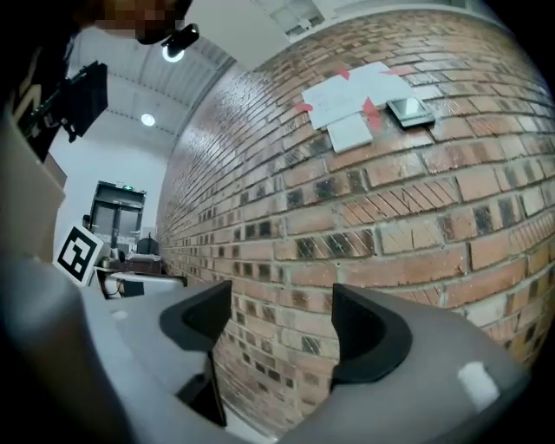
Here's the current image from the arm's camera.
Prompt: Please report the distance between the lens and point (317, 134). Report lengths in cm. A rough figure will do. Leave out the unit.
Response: 30

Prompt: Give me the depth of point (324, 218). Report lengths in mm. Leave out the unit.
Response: 270

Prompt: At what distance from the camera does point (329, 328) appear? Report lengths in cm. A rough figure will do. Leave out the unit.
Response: 22

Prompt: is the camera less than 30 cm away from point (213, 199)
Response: no

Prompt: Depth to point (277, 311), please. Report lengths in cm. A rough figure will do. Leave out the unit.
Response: 31

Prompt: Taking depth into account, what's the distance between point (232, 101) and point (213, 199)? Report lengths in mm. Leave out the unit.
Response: 785

